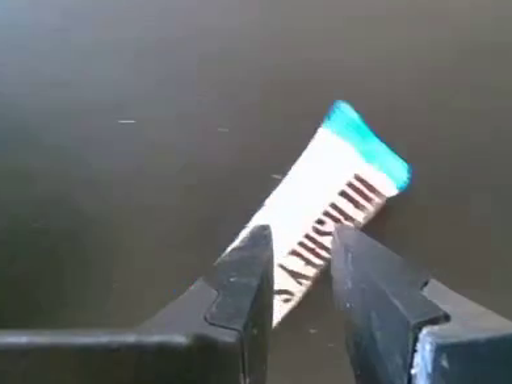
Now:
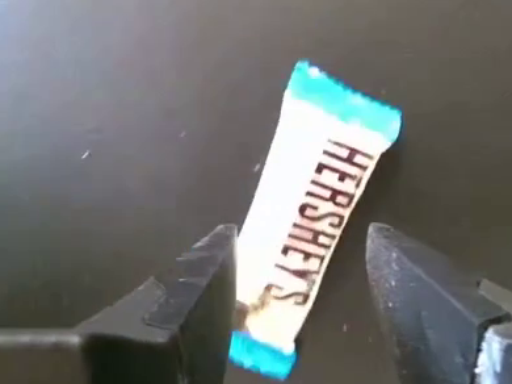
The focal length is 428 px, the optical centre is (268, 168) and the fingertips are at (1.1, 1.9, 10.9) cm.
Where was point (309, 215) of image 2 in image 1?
[319, 229]
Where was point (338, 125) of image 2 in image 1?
[362, 163]
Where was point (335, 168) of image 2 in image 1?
[353, 198]
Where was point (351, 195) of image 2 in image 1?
[358, 222]
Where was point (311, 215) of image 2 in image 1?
[321, 229]
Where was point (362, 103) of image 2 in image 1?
[383, 151]
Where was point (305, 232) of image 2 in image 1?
[312, 242]
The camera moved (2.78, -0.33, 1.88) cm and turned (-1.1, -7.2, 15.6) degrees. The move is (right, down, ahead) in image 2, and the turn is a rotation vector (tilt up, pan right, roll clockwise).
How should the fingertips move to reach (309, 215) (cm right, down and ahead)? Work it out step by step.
Match in image 1: (319, 229)
Lens distortion: small
Without the rotation = (319, 229) rotated by (1.1, 7.2, -15.6) degrees = (388, 198)
Parallax in x = 388 − 309 = 79 px
Pixels from centre = 388 − 268 = 120 px
Depth = (focal length × move right − pixels from centre × move ahead) / parallax = (428 × 2.78 − 120 × 1.88) / 79 = (1189.84 − 225.6) / 79 = 964.24 / 79 = 12.2 cm
Right of the camera = (x − centre x) × depth / focal length = (309 − 268) × 12.2 / 428 = 1.2 cm
Down from the camera = (y − centre y) × depth / focal length = (215 − 168) × 12.2 / 428 = 1.3 cm
From the fingertips = (right, down, depth) − fingertips = (1.2, 1.3, 12.2) − (1.1, 1.9, 10.9) = (0.1, -0.6, 1.3) cm
Would closing now pinch that exact spot? maybe
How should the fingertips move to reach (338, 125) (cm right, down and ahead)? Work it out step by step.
Match in image 1: (362, 163)
Lens distortion: small
Without the rotation = (362, 163) rotated by (1.1, 7.2, -15.6) degrees = (414, 121)
Parallax in x = 414 − 338 = 76 px
Pixels from centre = 414 − 268 = 146 px
Depth = (focal length × move right − pixels from centre × move ahead) / parallax = (428 × 2.78 − 146 × 1.88) / 76 = (1189.84 − 274.48) / 76 = 915.36 / 76 = 12.0 cm
Right of the camera = (x − centre x) × depth / focal length = (338 − 268) × 12.0 / 428 = 2.0 cm
Down from the camera = (y − centre y) × depth / focal length = (125 − 168) × 12.0 / 428 = -1.2 cm
From the fingertips = (right, down, depth) − fingertips = (2.0, -1.2, 12.0) − (1.1, 1.9, 10.9) = (0.9, -3.1, 1.1) cm
Would closing now pinch that exact spot? no
